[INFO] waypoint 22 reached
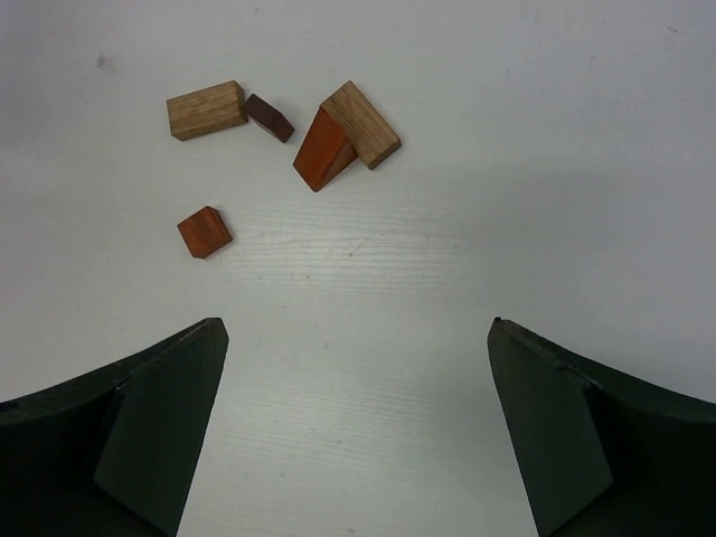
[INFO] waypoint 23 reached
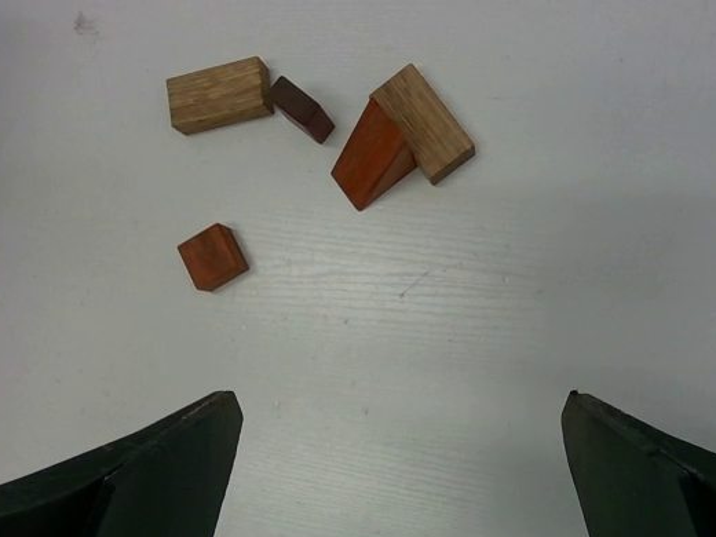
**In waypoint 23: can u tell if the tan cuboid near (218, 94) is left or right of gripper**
left

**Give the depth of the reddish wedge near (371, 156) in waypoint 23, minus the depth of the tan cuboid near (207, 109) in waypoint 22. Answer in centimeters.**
-5.0 centimetres

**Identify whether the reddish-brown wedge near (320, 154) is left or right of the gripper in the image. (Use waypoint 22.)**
left

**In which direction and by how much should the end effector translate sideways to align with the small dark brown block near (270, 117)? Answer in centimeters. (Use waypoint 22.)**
left: 6.0 centimetres

